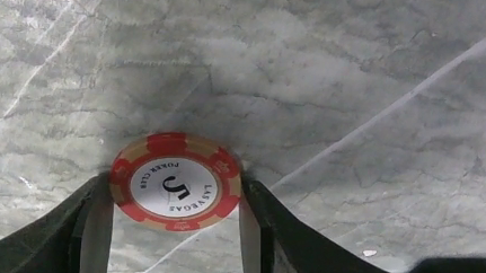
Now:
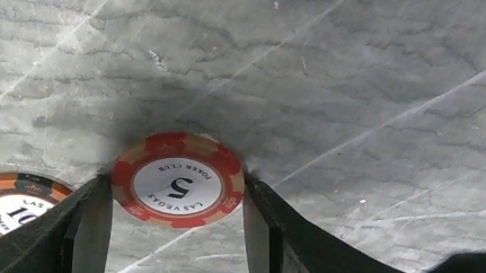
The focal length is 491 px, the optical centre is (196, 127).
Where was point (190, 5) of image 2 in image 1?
[34, 140]
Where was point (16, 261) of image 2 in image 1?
on the gripper
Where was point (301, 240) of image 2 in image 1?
on the gripper
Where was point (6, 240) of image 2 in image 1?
on the gripper
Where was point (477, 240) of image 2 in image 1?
out of view
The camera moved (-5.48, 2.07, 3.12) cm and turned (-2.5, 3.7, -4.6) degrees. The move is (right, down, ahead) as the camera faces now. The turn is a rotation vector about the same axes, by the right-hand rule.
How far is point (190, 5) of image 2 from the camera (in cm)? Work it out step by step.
Same point in image 1: (34, 140)
Lens distortion: small
Without the rotation = (34, 140) rotated by (2.5, -3.7, 4.6) degrees = (-2, 104)
Disparity in x = -2 - 190 = -192 px
Pixels from centre = -2 - 196 = -198 px
Depth = (focal length * move right - pixels from centre * move ahead) / disparity = (491 * (-5.48) - (-198) * 3.12) / (-192) = (-2690.68 - (-617.76)) / (-192) = -2072.92 / (-192) = 10.8 cm
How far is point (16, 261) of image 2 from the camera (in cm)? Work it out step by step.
Same point in image 1: it moves with the camera, so can't triangulate
Depth by eye ~ 8.1 cm
